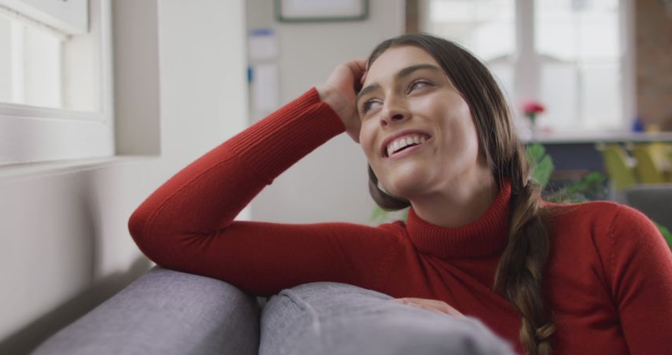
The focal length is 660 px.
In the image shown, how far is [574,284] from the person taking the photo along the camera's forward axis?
1.09m

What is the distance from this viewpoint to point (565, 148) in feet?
21.2

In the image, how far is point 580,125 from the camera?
7.65m

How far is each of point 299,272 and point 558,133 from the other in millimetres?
6780

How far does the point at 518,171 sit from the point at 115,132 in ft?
2.77

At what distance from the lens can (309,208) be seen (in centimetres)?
384

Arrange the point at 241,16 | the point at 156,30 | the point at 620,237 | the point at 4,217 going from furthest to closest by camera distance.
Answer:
1. the point at 241,16
2. the point at 156,30
3. the point at 620,237
4. the point at 4,217

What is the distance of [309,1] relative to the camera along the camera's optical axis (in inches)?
150

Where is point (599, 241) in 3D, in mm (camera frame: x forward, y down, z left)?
(1091, 104, -430)

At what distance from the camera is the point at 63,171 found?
928 millimetres

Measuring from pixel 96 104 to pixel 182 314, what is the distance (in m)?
0.70

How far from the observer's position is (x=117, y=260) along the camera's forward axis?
46.6 inches

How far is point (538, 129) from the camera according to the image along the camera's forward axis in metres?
7.30

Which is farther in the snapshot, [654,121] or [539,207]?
[654,121]

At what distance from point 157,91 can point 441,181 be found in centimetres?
66

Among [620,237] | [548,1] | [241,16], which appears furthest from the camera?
[548,1]

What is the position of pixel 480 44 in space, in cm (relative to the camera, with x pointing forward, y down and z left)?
(755, -151, -164)

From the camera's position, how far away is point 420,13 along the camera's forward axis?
24.1ft

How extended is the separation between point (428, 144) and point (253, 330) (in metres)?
0.42

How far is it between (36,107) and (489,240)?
0.79 metres

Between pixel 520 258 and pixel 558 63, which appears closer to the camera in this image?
pixel 520 258

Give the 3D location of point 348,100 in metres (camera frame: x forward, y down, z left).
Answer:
(1.30, -0.15, -0.02)

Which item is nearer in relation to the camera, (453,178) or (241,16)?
(453,178)
